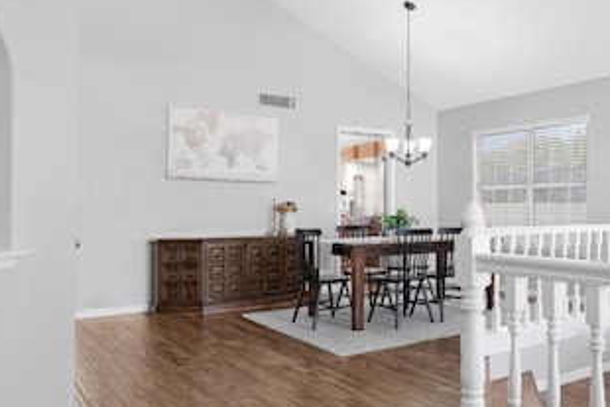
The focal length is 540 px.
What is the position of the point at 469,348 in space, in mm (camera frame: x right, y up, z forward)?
(594, -523, 1876)

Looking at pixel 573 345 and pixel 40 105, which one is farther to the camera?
pixel 573 345

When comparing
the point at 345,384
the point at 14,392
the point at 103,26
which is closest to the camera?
the point at 14,392

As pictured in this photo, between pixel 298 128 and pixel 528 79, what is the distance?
2996 millimetres

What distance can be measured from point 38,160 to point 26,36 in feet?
1.62

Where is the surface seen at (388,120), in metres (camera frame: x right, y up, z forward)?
(1.25, 1.20, 7.78)

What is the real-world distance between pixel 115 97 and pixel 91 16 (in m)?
0.84

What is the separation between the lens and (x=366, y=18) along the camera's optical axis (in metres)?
6.40

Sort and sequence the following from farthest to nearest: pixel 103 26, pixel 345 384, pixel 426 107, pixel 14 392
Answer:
1. pixel 426 107
2. pixel 103 26
3. pixel 345 384
4. pixel 14 392

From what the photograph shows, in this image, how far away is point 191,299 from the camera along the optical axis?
6283 mm

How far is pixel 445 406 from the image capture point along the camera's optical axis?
3.12 metres

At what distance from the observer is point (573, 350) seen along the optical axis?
3.94 metres

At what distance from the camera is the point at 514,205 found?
6523 millimetres

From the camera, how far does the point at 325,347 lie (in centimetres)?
455

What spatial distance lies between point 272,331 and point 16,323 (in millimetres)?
3054

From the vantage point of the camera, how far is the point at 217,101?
6.83 m

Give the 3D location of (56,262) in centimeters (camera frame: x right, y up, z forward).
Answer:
(-100, -25, 261)

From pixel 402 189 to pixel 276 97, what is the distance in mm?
2199

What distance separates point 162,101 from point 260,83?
119 cm

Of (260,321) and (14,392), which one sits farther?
(260,321)

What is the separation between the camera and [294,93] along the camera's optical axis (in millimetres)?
7231

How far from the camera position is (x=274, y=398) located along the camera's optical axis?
11.3 ft

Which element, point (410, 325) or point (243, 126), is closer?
point (410, 325)
